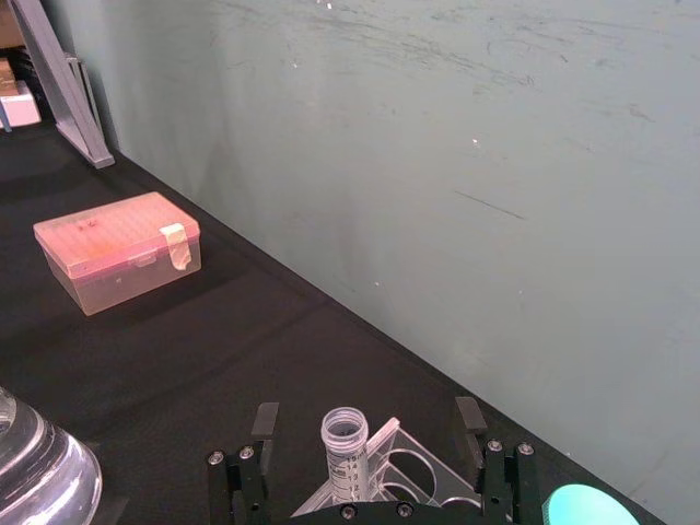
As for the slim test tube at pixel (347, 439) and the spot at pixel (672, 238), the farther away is the spot at pixel (672, 238).
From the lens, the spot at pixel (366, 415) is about 31.3 centimetres away.
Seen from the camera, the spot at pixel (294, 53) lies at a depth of 78.4 centimetres.
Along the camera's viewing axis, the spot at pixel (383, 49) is 66.3 centimetres out.
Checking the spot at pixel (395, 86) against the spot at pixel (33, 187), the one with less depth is the spot at pixel (33, 187).
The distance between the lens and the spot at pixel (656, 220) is 50.7 centimetres.
